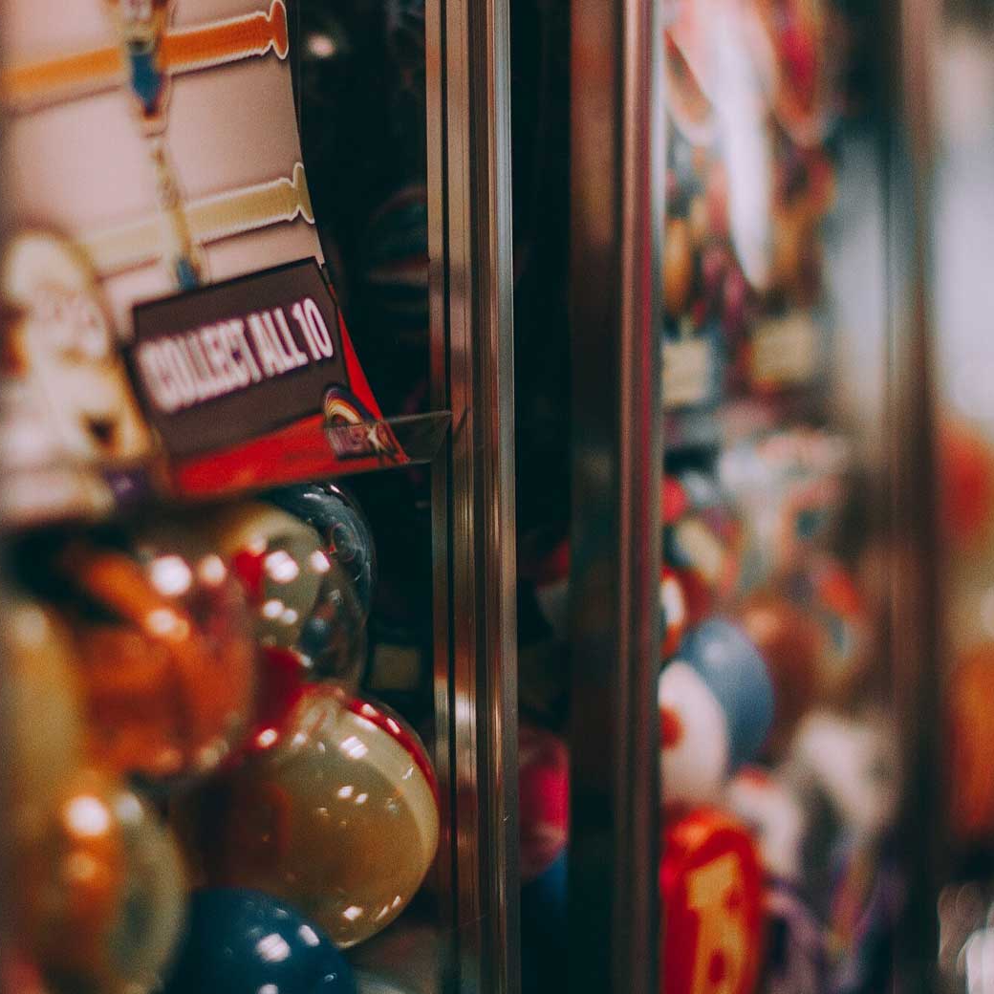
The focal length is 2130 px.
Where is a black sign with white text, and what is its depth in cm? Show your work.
Pixel: (236, 356)
Opposite edges: (140, 400), (335, 313)
Span in the image = sqrt((335 - 140)^2 + (400 - 313)^2) = 214 px
Physical span ≈ 3.8 cm
Distance = focal length * physical span / span in the image = 2130 * 3.8 / 214 = 37.8 cm
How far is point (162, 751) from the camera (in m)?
0.35
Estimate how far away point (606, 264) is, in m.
0.46
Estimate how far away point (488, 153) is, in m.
0.43
